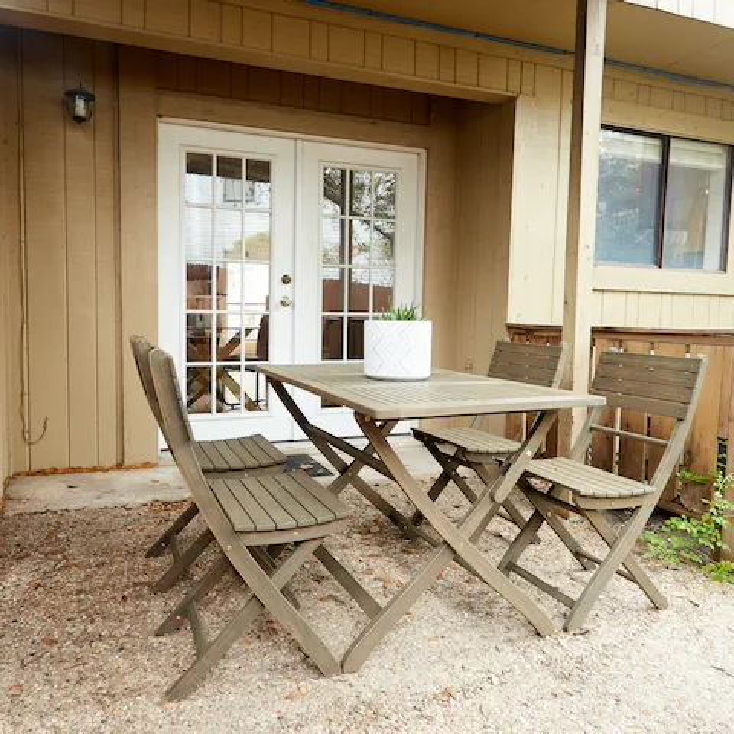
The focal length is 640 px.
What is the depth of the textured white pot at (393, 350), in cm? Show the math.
Endpoints: (363, 350), (431, 350)
Physical size ≈ 24.6 cm
Size in the image = 431 - 363 = 68 px
Depth = focal length * physical size / size in the image = 640 * 24.6 / 68 = 231.5 cm
